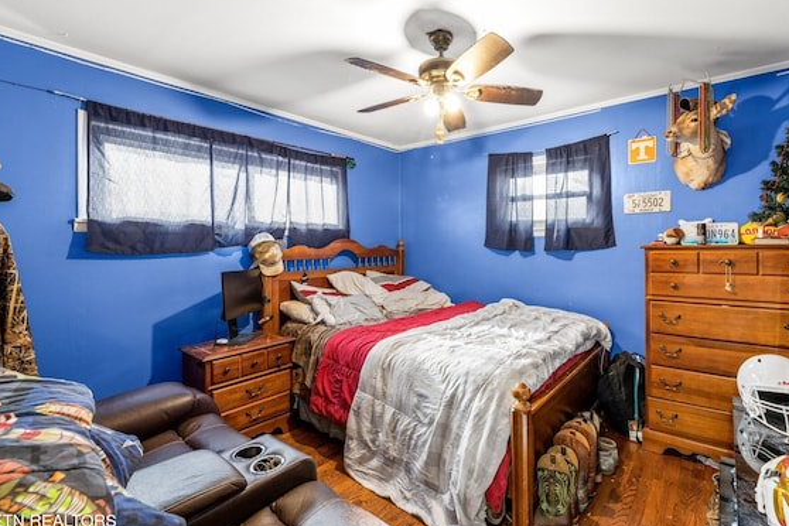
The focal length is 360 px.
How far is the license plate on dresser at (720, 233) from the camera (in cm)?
226.7
